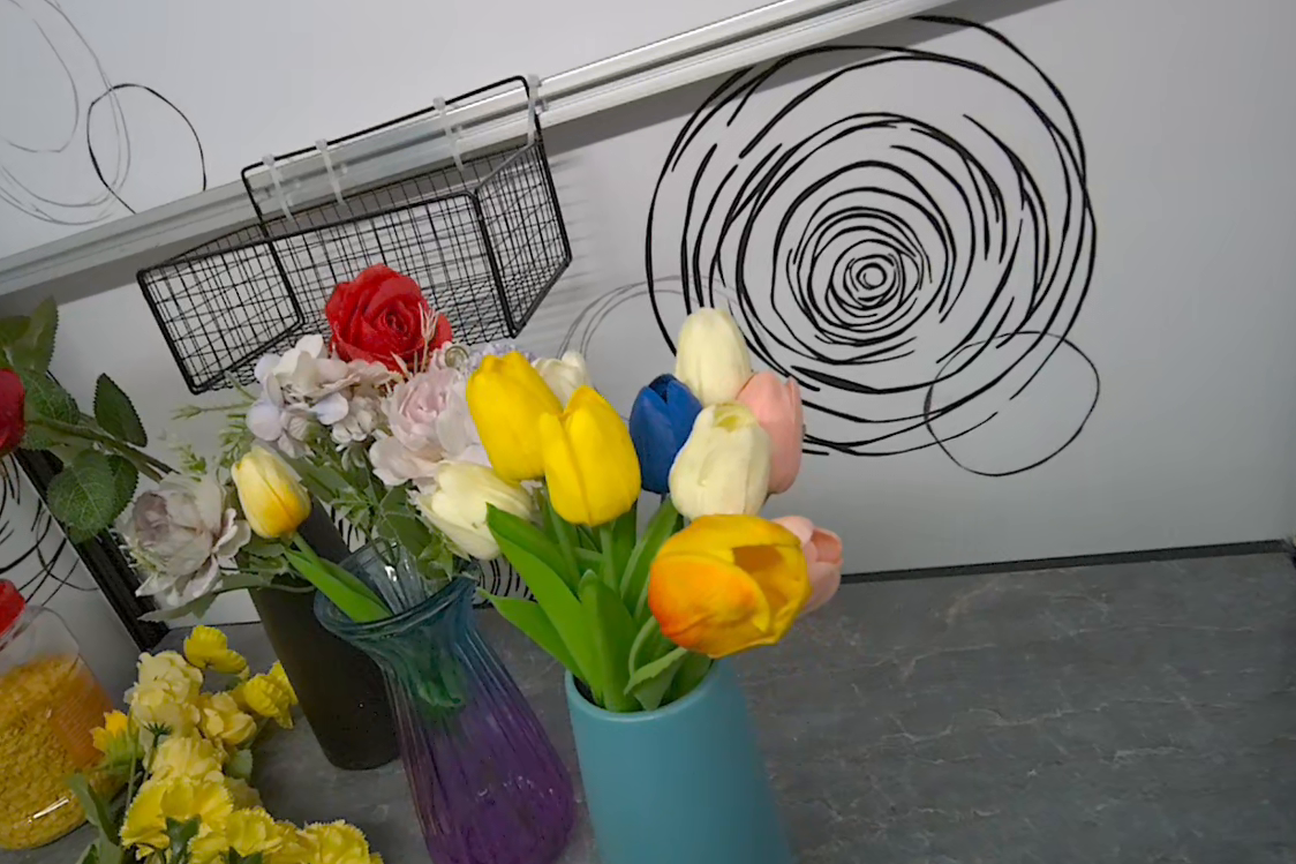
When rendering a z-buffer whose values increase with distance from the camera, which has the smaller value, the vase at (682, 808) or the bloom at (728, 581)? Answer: the bloom
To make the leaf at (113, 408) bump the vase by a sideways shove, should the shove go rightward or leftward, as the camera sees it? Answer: rightward
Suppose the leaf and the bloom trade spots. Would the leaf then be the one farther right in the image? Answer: yes
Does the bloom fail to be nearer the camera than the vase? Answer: no
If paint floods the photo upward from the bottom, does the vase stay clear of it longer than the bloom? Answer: no
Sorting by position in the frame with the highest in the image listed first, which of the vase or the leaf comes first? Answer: the leaf
